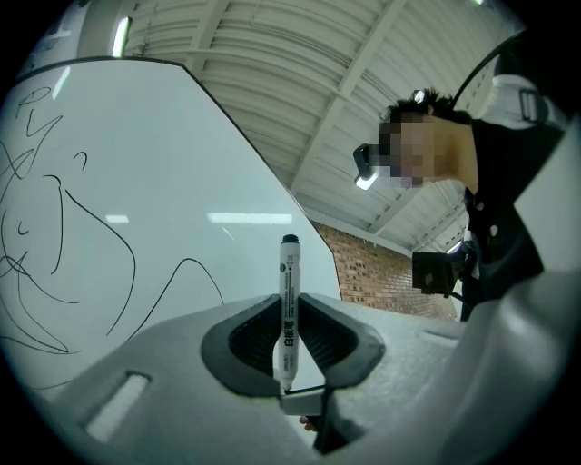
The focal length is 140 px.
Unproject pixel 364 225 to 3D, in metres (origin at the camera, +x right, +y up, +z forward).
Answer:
(1.303, 0.107, 2.268)

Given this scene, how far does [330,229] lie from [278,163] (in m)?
1.09

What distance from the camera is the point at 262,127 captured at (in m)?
1.27

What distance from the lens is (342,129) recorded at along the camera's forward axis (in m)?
1.24

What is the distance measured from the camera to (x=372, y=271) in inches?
62.68

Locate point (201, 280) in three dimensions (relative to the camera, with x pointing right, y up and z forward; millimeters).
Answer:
(-113, -61, 148)

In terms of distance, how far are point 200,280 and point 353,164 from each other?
1.88 m

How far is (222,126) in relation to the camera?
0.974 feet

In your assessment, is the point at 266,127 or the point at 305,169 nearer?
the point at 266,127

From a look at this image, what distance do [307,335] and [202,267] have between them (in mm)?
147

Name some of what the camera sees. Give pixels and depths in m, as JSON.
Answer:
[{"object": "white marker", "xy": [287, 309], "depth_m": 0.101}]

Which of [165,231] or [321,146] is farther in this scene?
[321,146]

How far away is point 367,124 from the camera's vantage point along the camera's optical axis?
1.17 metres

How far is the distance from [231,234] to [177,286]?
0.388 feet

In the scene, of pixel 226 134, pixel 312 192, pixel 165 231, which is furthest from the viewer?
pixel 312 192

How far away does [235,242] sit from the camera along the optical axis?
0.737ft

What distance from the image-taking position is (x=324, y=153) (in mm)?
1460

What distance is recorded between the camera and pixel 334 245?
1.62 meters
